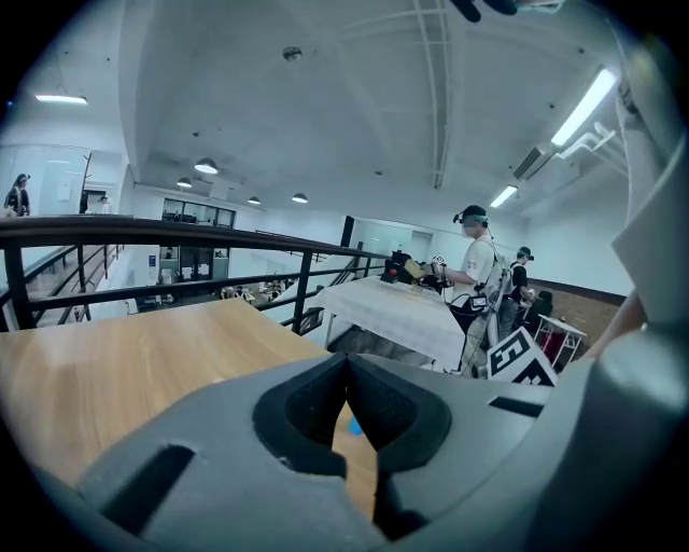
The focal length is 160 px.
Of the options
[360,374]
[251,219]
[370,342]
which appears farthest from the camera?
[251,219]

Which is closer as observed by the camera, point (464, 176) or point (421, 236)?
point (464, 176)

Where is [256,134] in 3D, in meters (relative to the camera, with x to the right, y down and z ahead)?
(-2.010, -3.179, 2.794)

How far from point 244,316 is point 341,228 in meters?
5.49

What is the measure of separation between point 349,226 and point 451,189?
3.58 m

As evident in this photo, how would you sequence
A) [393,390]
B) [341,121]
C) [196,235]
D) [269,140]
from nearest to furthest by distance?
[393,390] → [196,235] → [341,121] → [269,140]

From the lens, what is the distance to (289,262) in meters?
6.07

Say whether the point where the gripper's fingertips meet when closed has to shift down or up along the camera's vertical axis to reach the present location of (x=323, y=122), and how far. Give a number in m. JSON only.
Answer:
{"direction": "up", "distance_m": 3.012}

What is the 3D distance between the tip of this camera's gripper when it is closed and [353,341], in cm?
193.1

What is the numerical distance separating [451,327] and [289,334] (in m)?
0.79

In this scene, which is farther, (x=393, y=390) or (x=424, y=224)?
(x=424, y=224)

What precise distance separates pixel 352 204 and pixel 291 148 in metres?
2.46

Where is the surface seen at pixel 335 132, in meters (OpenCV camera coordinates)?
(-0.187, -2.955, 2.795)

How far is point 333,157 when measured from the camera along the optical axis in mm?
3793

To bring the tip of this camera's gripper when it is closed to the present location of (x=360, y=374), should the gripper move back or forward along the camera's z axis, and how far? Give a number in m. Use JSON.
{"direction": "back", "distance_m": 0.023}

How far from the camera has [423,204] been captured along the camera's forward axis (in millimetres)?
4345

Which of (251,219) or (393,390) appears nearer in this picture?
(393,390)

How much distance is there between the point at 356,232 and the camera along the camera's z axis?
584.2 cm

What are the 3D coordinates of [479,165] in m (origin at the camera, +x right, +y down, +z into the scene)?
(2.982, -2.358, 2.571)

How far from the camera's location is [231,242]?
2.010 ft

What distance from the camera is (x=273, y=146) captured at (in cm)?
331.1

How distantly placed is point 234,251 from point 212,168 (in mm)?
4687

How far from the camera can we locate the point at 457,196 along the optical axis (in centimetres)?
395.6

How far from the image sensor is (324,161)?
3.98 meters

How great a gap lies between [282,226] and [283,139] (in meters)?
3.48

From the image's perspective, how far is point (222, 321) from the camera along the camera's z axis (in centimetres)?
40.6

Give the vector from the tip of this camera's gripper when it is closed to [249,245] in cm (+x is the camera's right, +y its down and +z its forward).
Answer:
(-45.6, -18.1, 58.9)
